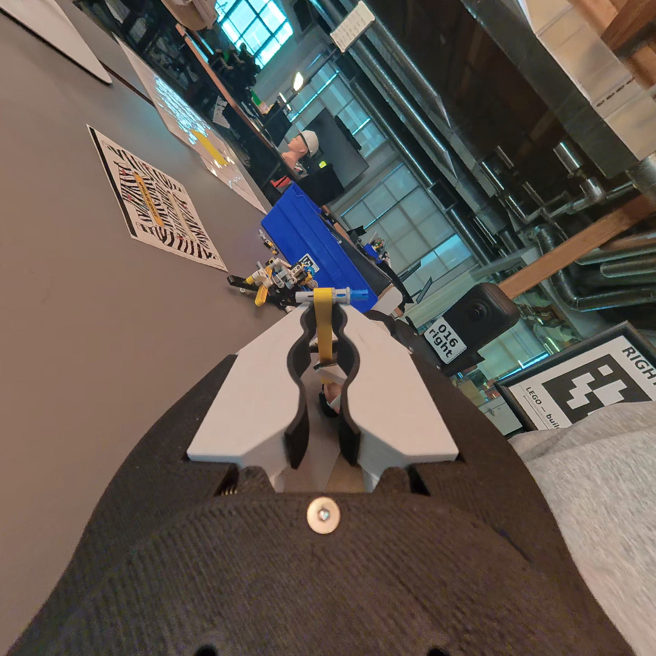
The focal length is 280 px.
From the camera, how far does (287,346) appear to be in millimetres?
98

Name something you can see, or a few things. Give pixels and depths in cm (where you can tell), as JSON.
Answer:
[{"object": "partly built model", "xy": [276, 280]}, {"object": "long yellow holed beam", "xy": [324, 330], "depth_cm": 13.7}]

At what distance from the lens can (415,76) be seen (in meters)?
4.140

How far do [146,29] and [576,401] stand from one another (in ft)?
19.467

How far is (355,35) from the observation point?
2227 millimetres

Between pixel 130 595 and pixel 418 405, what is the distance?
68mm

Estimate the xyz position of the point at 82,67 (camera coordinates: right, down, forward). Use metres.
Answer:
(-0.289, -0.307, 0.325)

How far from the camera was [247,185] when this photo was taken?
2.193 feet

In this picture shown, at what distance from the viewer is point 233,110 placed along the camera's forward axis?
202.7cm

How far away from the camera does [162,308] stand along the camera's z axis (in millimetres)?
200

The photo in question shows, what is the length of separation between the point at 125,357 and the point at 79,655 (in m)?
0.146

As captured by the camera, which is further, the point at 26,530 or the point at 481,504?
the point at 26,530

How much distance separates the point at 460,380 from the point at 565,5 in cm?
401.6

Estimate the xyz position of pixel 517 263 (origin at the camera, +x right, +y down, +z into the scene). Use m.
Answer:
(2.813, -0.960, 4.079)

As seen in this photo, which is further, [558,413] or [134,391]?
[558,413]

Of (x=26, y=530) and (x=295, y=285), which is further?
(x=295, y=285)

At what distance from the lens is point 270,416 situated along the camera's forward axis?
73 millimetres

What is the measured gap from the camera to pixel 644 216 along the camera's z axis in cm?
229.7
